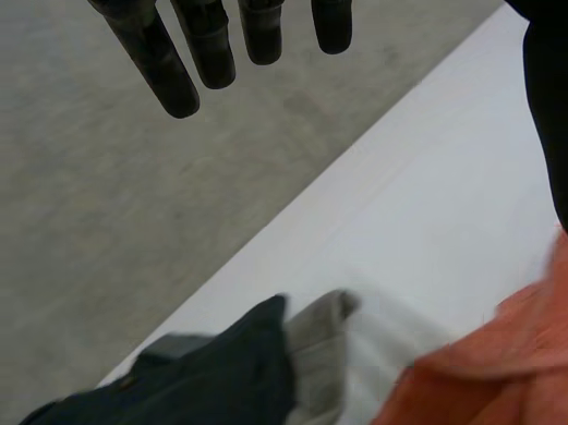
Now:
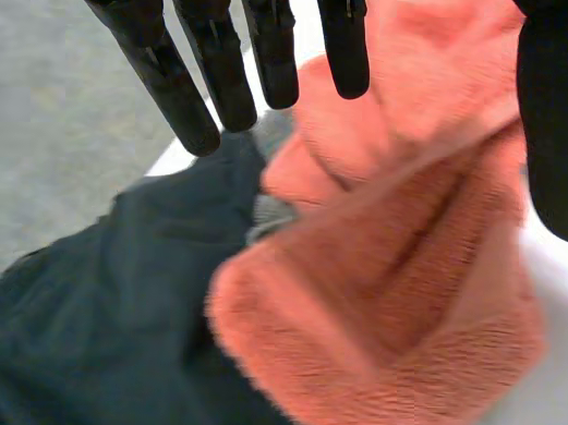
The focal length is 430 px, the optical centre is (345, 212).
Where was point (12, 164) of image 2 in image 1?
[45, 302]
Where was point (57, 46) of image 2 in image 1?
[113, 200]
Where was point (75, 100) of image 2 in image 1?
[118, 247]
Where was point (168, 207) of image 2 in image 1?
out of view
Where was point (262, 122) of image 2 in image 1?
[294, 322]
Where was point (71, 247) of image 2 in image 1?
[85, 417]
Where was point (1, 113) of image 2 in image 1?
[48, 257]
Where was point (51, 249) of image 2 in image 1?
[64, 409]
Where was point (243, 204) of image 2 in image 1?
out of view
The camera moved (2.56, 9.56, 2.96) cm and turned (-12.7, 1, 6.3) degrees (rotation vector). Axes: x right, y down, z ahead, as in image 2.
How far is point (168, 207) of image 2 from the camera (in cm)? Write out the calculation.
In image 1: out of view, so can't triangulate
Depth ≈ 26.6 cm
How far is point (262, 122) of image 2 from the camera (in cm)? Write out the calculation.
In image 1: (294, 322)
Lens distortion: small
Without the rotation = (294, 322) rotated by (12.7, -1, -6.3) degrees = (295, 230)
Disparity in y = 230 − 122 = 108 px
Pixels from centre = 230 − 212 = 18 px
Depth = (focal length × move down − pixels from centre × move ahead) / disparity = (430 × 9.56 − 18 × 2.96) / 108 = (4110.8 − 53.28) / 108 = 4057.52 / 108 = 37.6 cm
